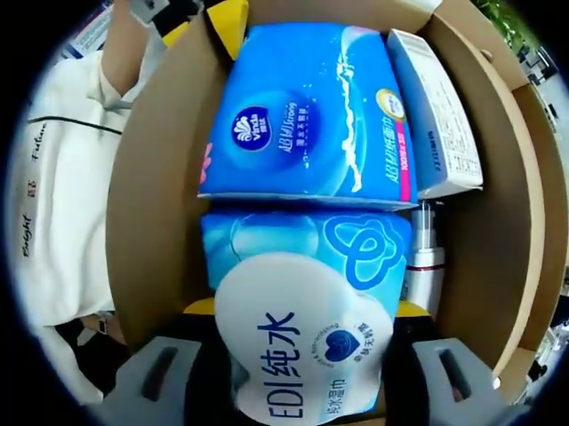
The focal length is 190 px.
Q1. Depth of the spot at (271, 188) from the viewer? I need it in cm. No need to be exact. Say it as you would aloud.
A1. Seven centimetres

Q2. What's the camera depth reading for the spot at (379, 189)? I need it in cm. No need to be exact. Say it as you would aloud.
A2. Seven centimetres

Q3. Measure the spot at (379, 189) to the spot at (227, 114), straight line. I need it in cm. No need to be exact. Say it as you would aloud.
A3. Seven centimetres

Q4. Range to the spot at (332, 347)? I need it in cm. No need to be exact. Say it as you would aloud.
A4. Six centimetres

